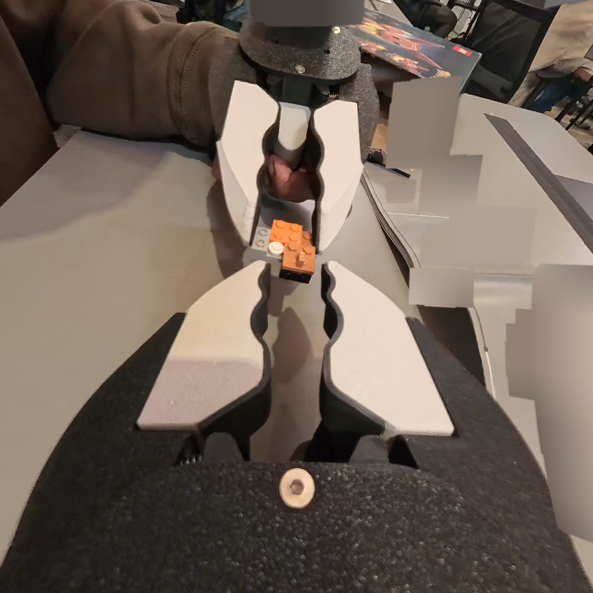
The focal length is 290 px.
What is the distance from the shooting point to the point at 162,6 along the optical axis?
333 millimetres

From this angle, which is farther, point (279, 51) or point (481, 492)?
point (279, 51)

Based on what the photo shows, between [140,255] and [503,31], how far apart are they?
2365 mm

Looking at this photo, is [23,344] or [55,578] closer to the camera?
[55,578]

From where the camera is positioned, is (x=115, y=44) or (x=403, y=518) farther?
(x=115, y=44)

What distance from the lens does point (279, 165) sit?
0.686 feet

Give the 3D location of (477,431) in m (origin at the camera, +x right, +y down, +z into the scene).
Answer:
(0.039, 0.029, 0.065)

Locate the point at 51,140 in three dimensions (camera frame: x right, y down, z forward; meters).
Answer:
(-0.222, -0.142, 0.259)

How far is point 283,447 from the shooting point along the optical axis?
0.164 meters

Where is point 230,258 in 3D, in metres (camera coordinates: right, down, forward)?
(-0.051, -0.031, 0.228)

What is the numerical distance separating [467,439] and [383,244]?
23.0cm

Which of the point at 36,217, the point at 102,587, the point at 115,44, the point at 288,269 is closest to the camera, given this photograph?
the point at 102,587

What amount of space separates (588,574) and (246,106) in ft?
1.011

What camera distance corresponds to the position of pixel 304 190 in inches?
8.38

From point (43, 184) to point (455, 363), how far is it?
30.8 cm

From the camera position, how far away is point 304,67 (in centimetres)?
16.3

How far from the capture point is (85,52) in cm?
23.7

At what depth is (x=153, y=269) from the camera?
0.209 m

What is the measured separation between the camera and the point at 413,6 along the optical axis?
305.5 cm

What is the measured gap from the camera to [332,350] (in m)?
0.083

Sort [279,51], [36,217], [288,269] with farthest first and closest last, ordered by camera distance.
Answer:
[36,217] > [279,51] > [288,269]

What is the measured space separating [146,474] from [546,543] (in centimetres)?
6.9

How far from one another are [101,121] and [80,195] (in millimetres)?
84
